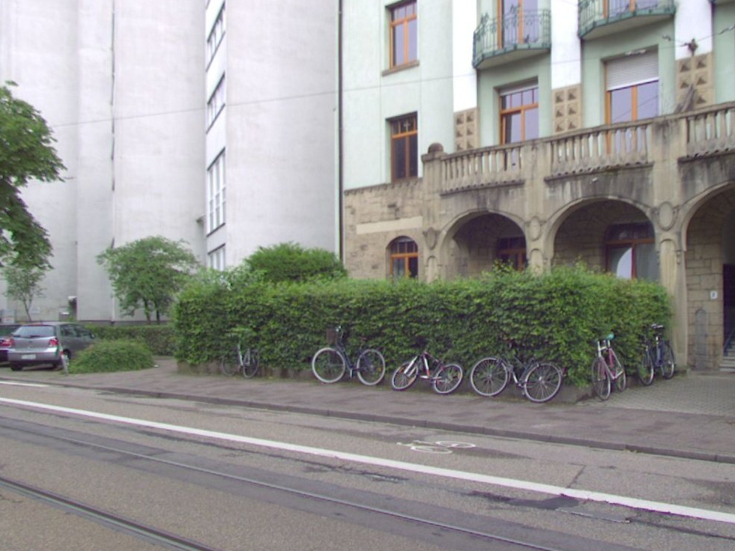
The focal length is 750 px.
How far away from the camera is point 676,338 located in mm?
14505

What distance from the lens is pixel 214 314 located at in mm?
18551

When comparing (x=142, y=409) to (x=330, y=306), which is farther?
(x=330, y=306)

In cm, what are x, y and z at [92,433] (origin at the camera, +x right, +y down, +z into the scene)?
(-356, 201, 987)

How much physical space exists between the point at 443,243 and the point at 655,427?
9.96 meters

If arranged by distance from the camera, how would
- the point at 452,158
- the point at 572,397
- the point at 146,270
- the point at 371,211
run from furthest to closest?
1. the point at 146,270
2. the point at 371,211
3. the point at 452,158
4. the point at 572,397

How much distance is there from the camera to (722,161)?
1392 centimetres

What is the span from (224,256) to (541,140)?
1552cm

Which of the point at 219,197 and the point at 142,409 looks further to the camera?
the point at 219,197

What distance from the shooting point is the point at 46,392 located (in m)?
16.9

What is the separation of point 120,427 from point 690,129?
11.5 meters

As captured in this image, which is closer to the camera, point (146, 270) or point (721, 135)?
point (721, 135)

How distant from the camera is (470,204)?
712 inches

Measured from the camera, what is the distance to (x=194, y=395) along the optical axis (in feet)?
48.2

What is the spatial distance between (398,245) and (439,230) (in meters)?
4.15

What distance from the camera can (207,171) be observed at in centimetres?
3426

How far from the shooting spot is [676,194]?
47.9ft

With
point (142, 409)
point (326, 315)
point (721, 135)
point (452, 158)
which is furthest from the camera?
point (452, 158)

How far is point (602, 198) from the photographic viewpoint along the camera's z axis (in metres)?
15.7

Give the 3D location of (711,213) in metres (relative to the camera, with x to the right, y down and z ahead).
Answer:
(7.32, -1.27, 15.58)

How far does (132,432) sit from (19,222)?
2347 cm

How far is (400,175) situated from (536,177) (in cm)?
979

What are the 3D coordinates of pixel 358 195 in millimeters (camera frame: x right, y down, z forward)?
(-259, -2447, 23754)
